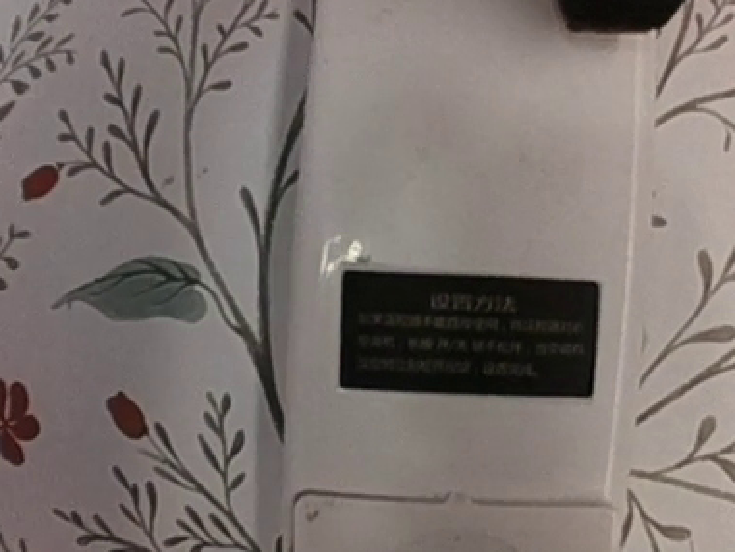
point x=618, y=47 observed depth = 8.8 centimetres
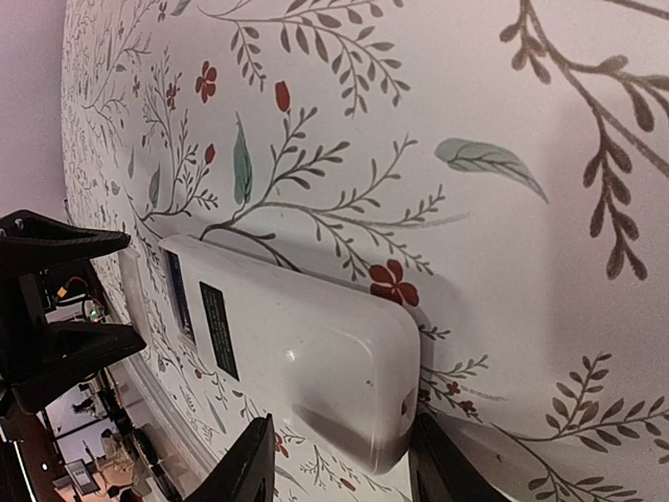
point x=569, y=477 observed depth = 6.4 centimetres
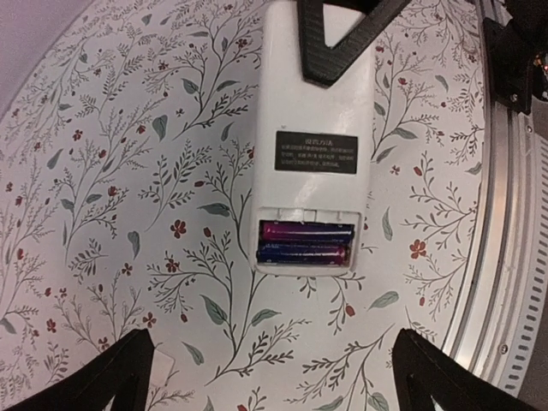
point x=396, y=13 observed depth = 10.2 centimetres
